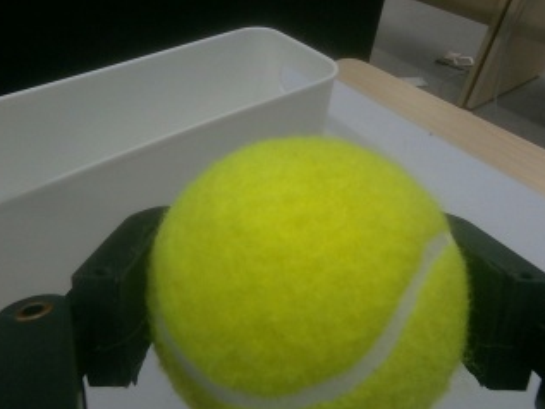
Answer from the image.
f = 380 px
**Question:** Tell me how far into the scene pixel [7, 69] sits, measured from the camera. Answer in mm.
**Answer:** approx. 865 mm

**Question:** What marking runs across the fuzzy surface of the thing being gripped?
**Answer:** A curved white line

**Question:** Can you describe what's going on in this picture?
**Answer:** A black gripper is holding a bright yellow-green tennis ball close to the camera. Behind it, a white open bin sits on a pale tabletop with a light wooden edge, and part of the floor shows in the upper right.

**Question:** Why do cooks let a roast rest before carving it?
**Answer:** Resting lets the juices settle back into the meat, so less runs out when it is cut.

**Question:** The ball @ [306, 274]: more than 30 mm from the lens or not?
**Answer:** yes

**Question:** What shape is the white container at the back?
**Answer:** It is a long, open-topped rectangular box with rounded corners.

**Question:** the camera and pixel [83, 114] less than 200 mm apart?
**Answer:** no

